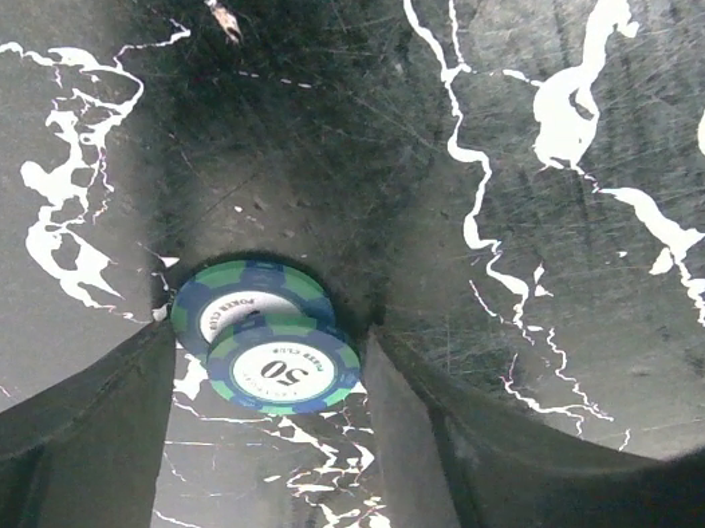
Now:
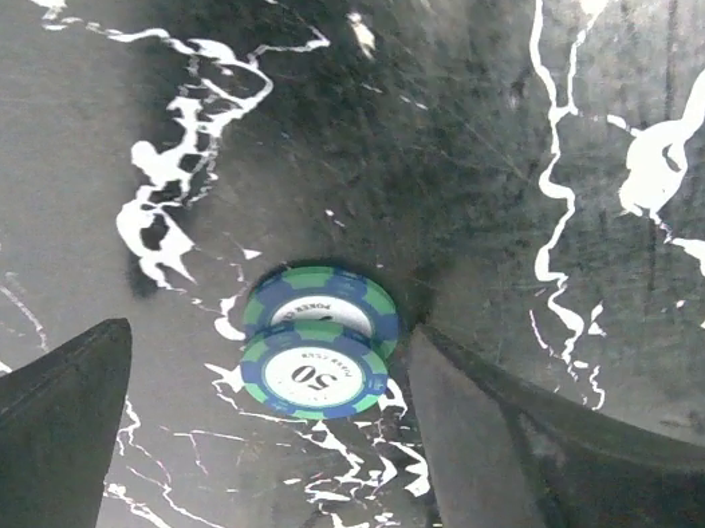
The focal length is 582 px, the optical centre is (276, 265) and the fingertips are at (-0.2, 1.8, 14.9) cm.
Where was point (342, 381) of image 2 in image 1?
[313, 375]
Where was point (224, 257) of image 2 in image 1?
[144, 268]
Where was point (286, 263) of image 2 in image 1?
[204, 265]
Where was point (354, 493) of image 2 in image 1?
[337, 482]
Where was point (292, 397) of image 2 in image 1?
[262, 393]
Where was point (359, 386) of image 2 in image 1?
[331, 380]
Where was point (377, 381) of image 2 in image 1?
[350, 375]
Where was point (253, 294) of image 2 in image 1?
[175, 300]
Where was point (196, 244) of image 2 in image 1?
[112, 259]
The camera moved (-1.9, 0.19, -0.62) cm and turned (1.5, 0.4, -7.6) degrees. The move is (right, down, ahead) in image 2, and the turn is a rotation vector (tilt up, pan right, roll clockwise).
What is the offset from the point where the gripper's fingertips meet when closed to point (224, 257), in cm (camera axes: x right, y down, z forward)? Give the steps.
Same point in image 1: (144, 268)
Lens distortion: small
With the camera's turn undone = (144, 268) rotated by (-1.5, -0.4, 7.6) degrees = (139, 265)
Disparity in x = 139 - 224 = -85 px
Pixels from centre = 139 - 276 = -137 px
Depth = (focal length · move right - pixels from centre · move ahead) / disparity = (582 · (-1.9) - (-137) · (-0.62)) / (-85) = (-1105.8 - 84.94) / (-85) = -1190.74 / (-85) = 14.0 cm
Right of the camera = (x - centre x) · depth / focal length = (224 - 276) · 14.0 / 582 = -1.3 cm
Down from the camera = (y - centre y) · depth / focal length = (257 - 265) · 14.0 / 582 = -0.2 cm
From the fingertips = (right, down, depth) - fingertips = (-1.3, -0.2, 14.0) - (-0.2, 1.8, 14.9) = (-1.1, -2.0, -0.9) cm
Would the fingertips close on that exact spot? no
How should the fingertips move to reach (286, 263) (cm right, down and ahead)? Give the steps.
Same point in image 1: (204, 265)
Lens distortion: small
With the camera's turn undone = (204, 265) rotated by (-1.5, -0.4, 7.6) degrees = (199, 270)
Disparity in x = 199 - 286 = -87 px
Pixels from centre = 199 - 276 = -77 px
Depth = (focal length · move right - pixels from centre · move ahead) / disparity = (582 · (-1.9) - (-77) · (-0.62)) / (-87) = (-1105.8 - 47.74) / (-87) = -1153.54 / (-87) = 13.3 cm
Right of the camera = (x - centre x) · depth / focal length = (286 - 276) · 13.3 / 582 = 0.2 cm
Down from the camera = (y - centre y) · depth / focal length = (263 - 265) · 13.3 / 582 = 0.0 cm
From the fingertips = (right, down, depth) - fingertips = (0.2, 0.0, 13.3) - (-0.2, 1.8, 14.9) = (0.4, -1.8, -1.6) cm
Would the fingertips close on that exact spot? no
